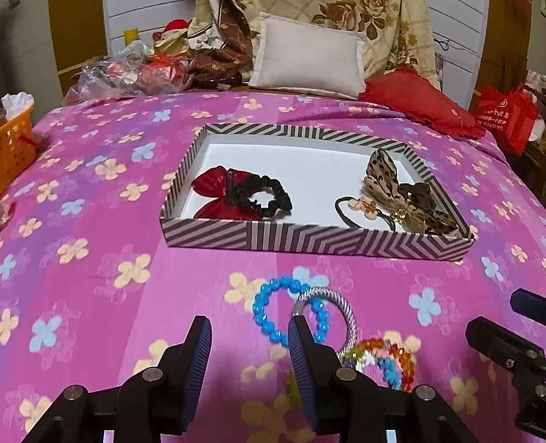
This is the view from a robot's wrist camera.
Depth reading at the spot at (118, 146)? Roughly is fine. 418 millimeters
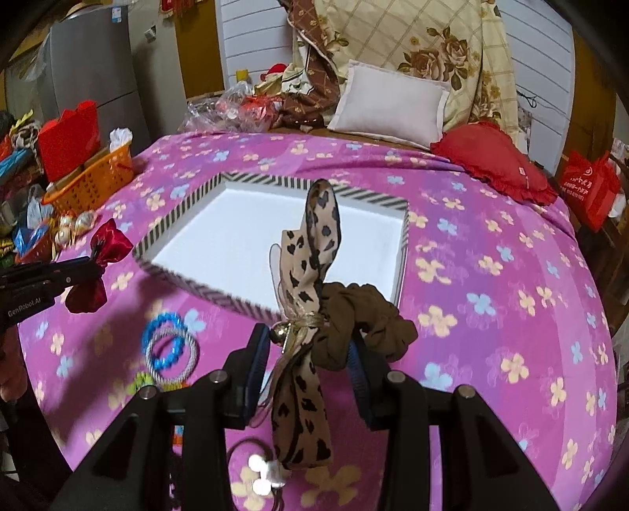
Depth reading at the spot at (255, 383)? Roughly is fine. 79 millimeters
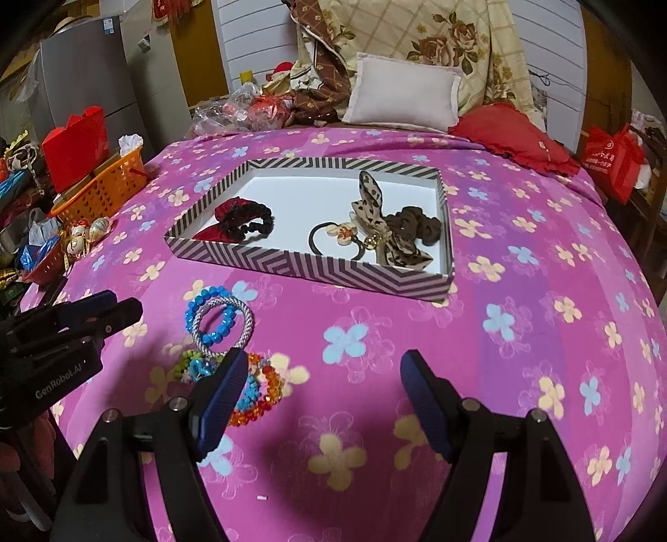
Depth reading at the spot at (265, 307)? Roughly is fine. 234 millimeters
